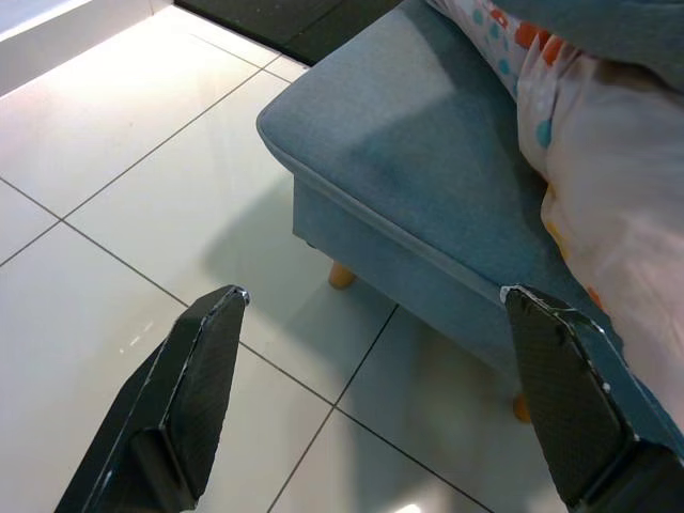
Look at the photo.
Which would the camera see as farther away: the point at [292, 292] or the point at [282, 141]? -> The point at [292, 292].
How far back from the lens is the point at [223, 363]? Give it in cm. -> 9.5 centimetres.
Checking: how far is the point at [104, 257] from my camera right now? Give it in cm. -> 73.7 centimetres.
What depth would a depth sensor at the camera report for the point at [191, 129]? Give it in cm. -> 90.6 centimetres.
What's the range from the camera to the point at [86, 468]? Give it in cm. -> 6.2 centimetres.
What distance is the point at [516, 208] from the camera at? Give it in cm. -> 38.2 centimetres.
